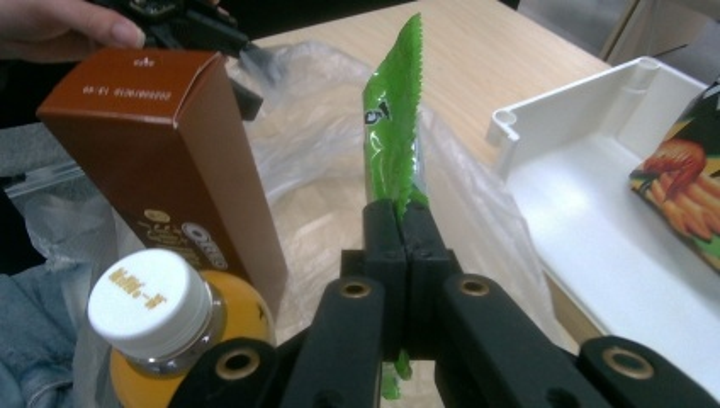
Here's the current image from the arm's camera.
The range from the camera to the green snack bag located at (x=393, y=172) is 12.4 centimetres.
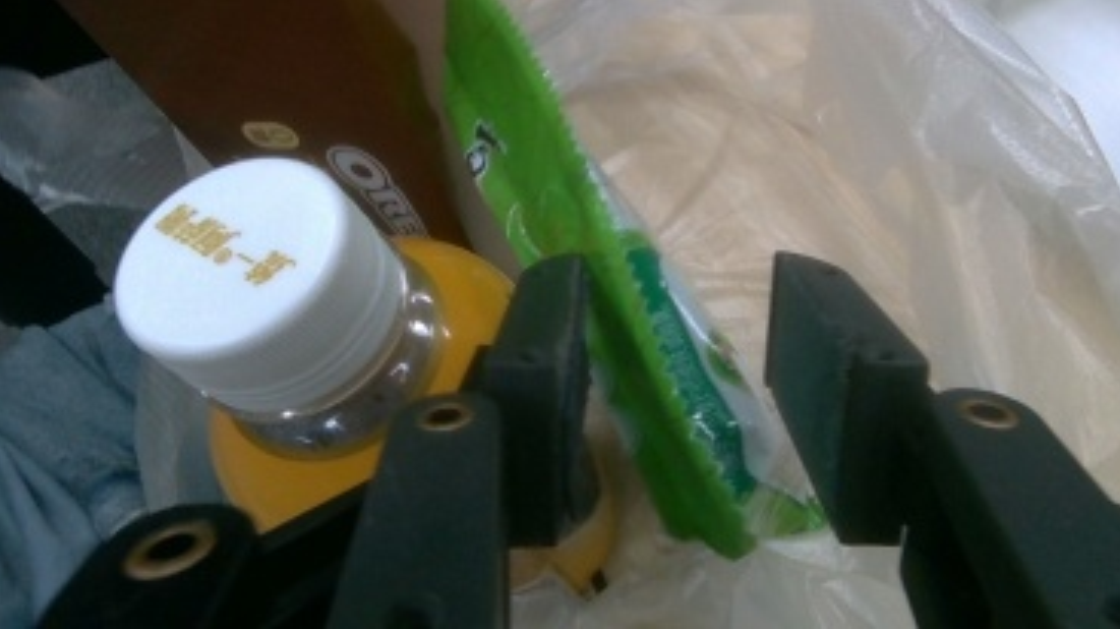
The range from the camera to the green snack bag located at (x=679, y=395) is 11.7 centimetres.
